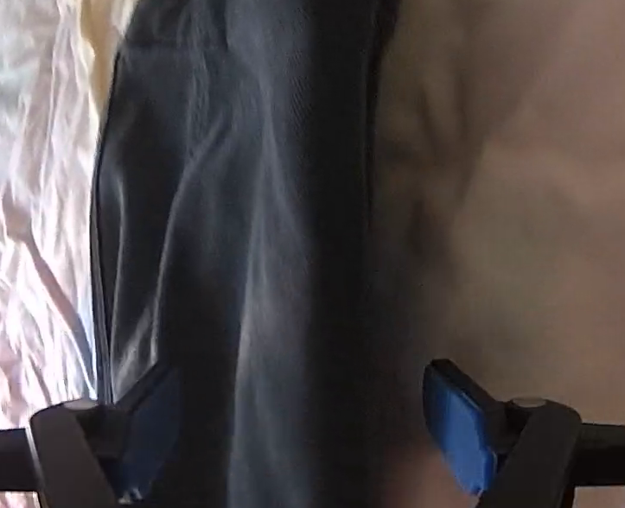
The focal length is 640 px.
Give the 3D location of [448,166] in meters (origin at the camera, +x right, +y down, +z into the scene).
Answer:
(0.036, -0.023, 0.169)

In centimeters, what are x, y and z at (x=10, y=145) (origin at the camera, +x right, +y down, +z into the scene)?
(-28.1, -9.9, 54.9)

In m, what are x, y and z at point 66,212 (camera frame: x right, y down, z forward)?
(-0.173, -0.028, 0.429)

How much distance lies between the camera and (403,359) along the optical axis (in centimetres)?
18.3

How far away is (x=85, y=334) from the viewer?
40.7 cm

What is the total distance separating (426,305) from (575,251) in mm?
48

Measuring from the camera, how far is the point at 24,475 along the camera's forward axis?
83mm

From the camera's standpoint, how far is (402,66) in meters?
0.180

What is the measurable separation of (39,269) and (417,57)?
39.4cm

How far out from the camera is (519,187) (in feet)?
0.497

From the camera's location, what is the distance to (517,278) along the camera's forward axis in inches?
6.03

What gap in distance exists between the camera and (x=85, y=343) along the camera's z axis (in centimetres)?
40.6

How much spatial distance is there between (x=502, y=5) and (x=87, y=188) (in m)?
0.306

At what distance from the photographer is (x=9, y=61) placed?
0.549 metres

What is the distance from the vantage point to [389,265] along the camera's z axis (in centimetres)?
18.6

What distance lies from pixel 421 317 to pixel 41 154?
40.3 cm
